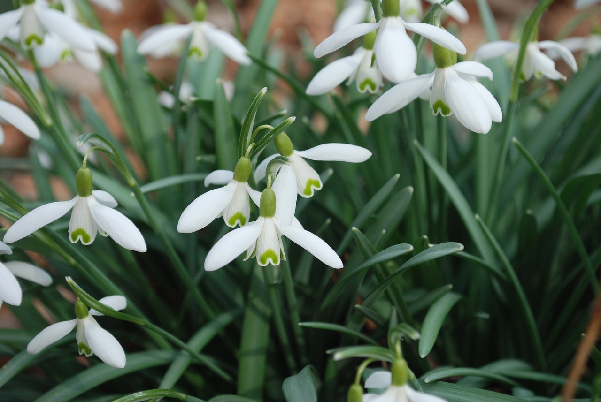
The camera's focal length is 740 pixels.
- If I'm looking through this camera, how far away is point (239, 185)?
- 20.3 cm
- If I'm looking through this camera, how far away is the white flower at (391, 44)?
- 19.5 cm
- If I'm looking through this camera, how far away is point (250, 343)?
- 25.6 cm
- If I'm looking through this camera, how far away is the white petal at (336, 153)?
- 21.0 cm
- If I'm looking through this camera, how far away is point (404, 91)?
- 20.7 cm
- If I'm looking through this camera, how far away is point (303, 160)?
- 21.1 cm
